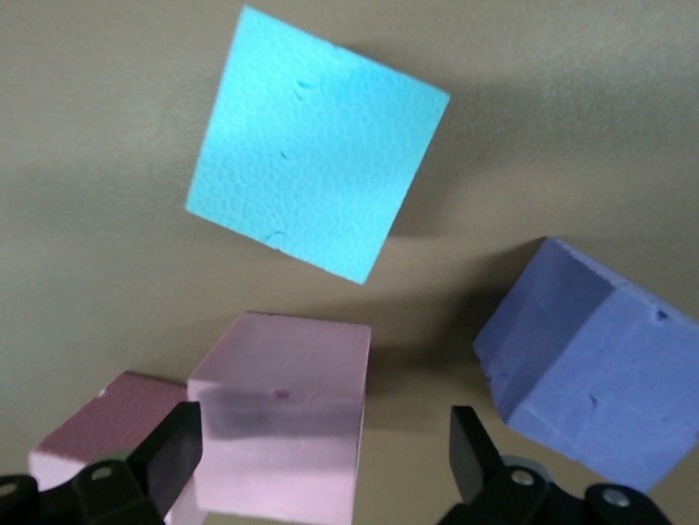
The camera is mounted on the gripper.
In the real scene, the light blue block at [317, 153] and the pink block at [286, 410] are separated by 8.8 cm, point to point.
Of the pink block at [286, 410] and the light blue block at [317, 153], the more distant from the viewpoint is the pink block.
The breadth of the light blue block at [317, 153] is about 5.9 cm.
